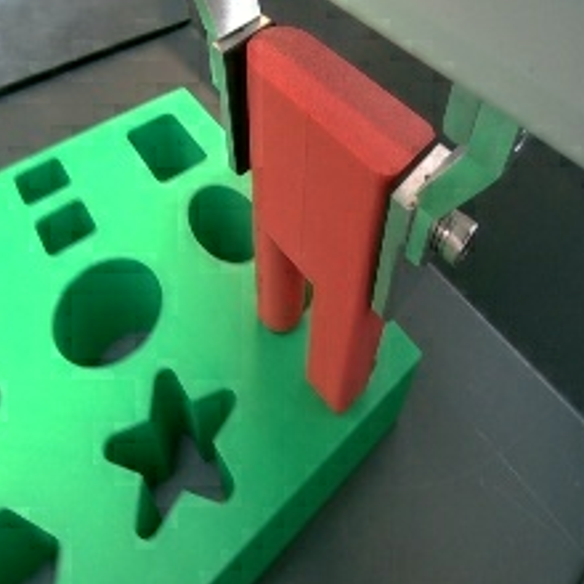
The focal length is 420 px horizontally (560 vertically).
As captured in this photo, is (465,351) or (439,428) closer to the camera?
(439,428)

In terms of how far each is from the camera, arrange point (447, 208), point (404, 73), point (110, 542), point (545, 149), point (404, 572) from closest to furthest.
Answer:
1. point (447, 208)
2. point (110, 542)
3. point (404, 572)
4. point (545, 149)
5. point (404, 73)

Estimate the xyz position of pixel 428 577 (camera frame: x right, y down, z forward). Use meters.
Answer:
(0.066, 0.103, 0.197)

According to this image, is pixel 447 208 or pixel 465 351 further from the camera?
pixel 465 351

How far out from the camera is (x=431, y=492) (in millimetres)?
217

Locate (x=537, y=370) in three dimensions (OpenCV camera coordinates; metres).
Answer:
(0.154, 0.037, 0.255)

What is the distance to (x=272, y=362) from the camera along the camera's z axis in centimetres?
19.6

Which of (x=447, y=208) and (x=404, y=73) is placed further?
(x=404, y=73)

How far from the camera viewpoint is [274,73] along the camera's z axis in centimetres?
12.5

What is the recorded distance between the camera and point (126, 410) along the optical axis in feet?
0.594

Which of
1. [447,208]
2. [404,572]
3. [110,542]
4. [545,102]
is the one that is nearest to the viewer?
[545,102]

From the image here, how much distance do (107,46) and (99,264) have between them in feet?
0.911

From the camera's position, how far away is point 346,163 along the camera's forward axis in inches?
4.48

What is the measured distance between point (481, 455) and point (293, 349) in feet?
0.389

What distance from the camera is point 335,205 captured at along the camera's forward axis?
0.124 meters

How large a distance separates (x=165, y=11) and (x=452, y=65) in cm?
45.3

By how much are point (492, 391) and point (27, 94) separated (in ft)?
1.419

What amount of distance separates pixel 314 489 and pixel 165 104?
0.740 ft

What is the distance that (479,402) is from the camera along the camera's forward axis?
0.244 meters

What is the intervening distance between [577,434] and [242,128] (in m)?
0.228

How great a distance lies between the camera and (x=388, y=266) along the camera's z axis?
119mm

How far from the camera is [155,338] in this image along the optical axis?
20.0 centimetres

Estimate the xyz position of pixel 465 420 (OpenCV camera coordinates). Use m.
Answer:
(0.101, 0.056, 0.237)
